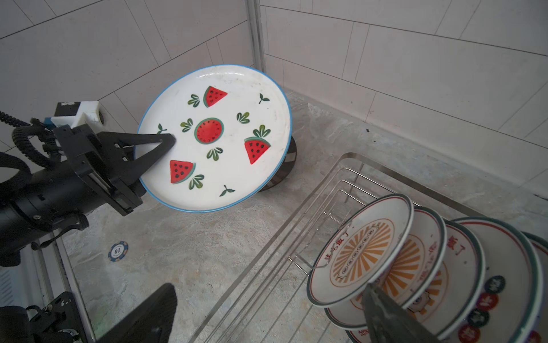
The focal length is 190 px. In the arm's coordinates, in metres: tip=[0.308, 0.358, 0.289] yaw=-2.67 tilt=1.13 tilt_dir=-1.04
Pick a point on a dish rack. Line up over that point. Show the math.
Dish rack: pixel (263, 310)
Going straight down, the gripper lands at: (287, 327)
Error right in the image ≈ -0.039 m
Error up in the image ≈ 0.022 m
Image right, in the arm's axes = (cos(yaw), sin(yaw)) = (cos(-2.67), sin(-2.67)) = (-0.891, -0.454)
Image up, in the arm's axes = (-sin(yaw), cos(yaw)) = (0.454, -0.891)
Move = error right × image right + error up × image up = -0.039 × (-0.891, -0.454) + 0.022 × (0.454, -0.891) = (0.045, -0.002) m
New position = tip + move = (0.308, 0.358) + (0.045, -0.002) = (0.353, 0.356) m
Distance to move = √(0.045² + (-0.002)²) = 0.045 m
Lined up before the move (within 0.02 m)? 0.045 ≥ 0.02, so no
